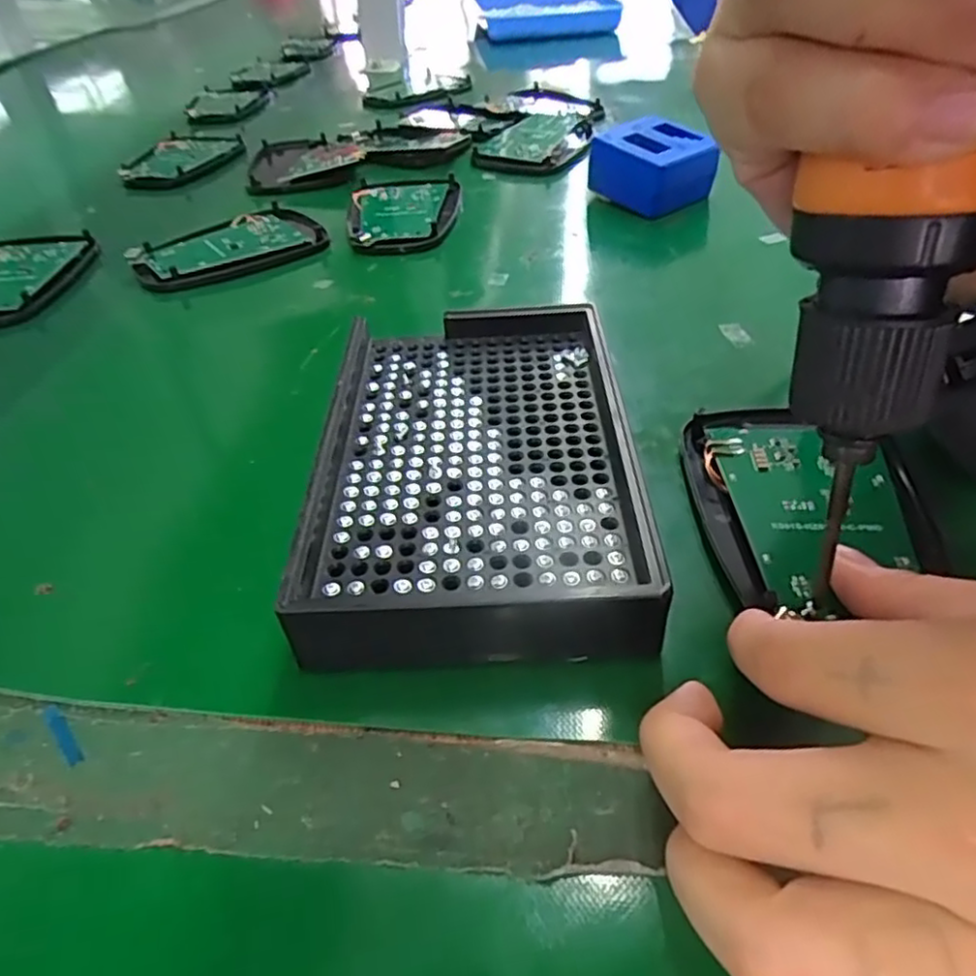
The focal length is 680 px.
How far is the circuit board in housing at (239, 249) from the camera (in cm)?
35.8
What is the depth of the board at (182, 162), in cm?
48.0
